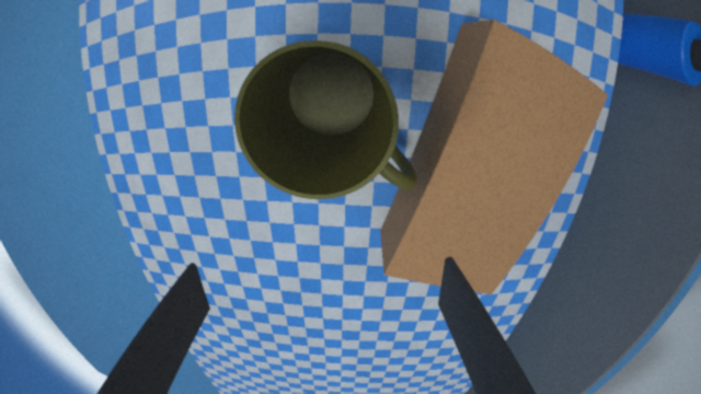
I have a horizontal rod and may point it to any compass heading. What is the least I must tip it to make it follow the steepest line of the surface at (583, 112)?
0°.

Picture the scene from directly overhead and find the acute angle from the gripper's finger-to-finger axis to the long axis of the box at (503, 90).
73°.

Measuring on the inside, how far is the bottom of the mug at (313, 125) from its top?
9.9 cm.

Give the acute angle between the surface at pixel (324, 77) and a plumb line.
90°.

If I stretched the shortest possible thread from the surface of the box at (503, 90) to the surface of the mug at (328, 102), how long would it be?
0.7 cm.

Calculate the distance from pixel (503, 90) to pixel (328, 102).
14.3 cm.

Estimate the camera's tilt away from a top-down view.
30°.

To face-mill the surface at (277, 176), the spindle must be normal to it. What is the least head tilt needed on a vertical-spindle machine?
89°.

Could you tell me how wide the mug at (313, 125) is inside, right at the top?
8.6 cm.

